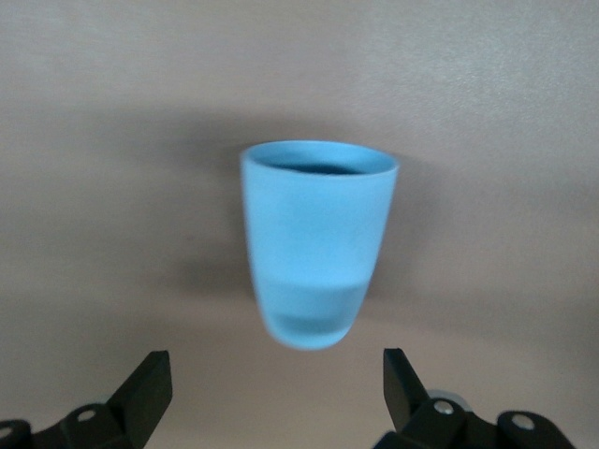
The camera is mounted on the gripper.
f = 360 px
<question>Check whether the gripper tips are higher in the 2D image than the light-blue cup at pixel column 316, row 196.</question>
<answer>no</answer>
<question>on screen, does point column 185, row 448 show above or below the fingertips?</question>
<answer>below</answer>
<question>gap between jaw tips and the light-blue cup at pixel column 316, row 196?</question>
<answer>75 mm</answer>
